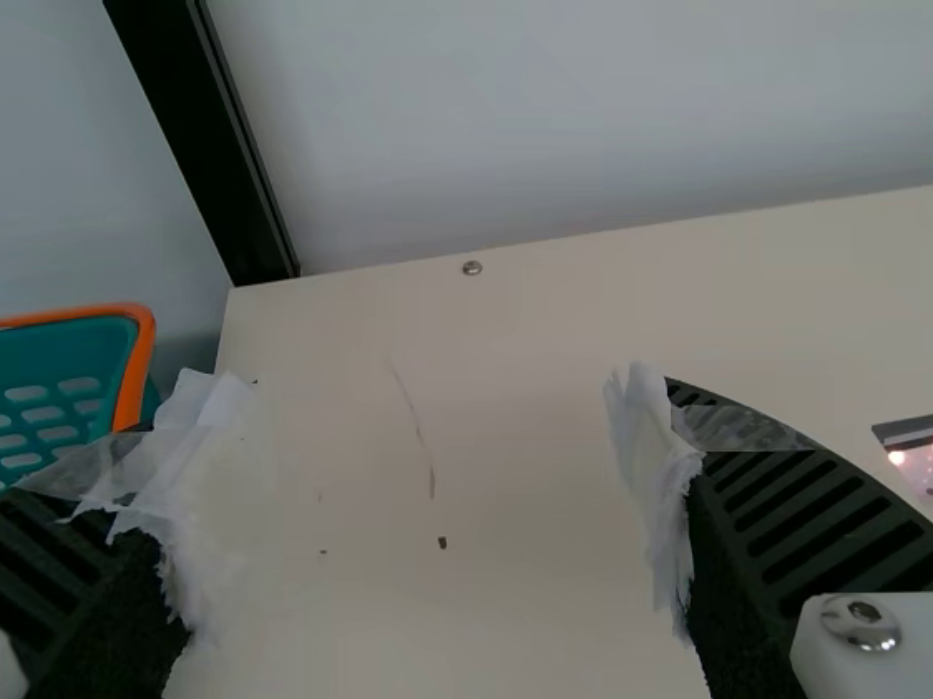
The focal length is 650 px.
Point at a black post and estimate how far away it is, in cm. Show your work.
Pixel: (214, 150)
Edge pixels: (173, 151), (245, 118)
Size in the image = √((245 − 173)² + (151 − 118)²) = 79 px
Actual size ≈ 4.5 cm
Distance from the camera = focal length × actual size ÷ size in the image = 650 × 4.5 ÷ 79 = 37.0 cm
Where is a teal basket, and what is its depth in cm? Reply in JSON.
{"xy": [40, 405], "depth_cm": 39.1}
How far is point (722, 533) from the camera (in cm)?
8.2
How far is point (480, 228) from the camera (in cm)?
49.2
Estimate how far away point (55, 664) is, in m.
0.073
